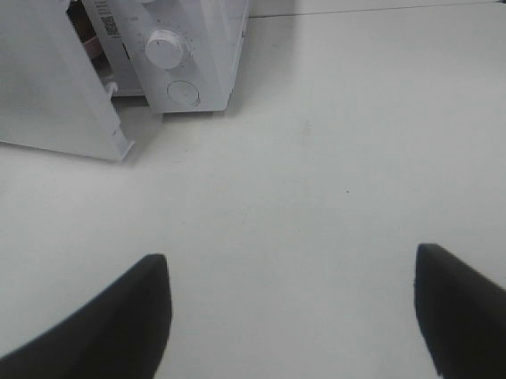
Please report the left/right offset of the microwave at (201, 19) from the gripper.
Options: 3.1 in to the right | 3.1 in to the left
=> 3.1 in to the left
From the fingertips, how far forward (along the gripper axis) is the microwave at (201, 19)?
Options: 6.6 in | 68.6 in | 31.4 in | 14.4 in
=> 14.4 in
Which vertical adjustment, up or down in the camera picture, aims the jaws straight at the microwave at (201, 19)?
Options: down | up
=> up
